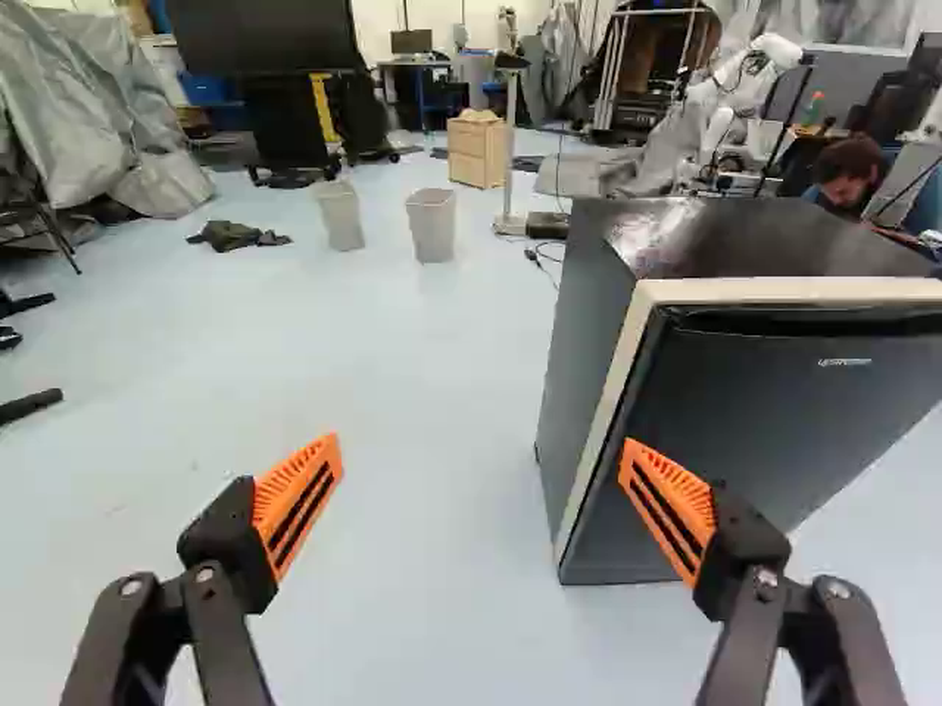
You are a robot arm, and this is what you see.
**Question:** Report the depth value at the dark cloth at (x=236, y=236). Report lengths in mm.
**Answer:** ~2367 millimeters

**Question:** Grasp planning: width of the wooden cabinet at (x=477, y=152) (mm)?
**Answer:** ~548 millimeters

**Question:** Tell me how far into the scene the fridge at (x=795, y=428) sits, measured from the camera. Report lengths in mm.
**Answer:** ~475 millimeters

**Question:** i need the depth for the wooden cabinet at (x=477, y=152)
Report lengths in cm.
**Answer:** ~323.5 centimeters

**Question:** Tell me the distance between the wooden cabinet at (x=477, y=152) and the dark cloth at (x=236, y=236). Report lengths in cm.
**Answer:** ~213.4 centimeters

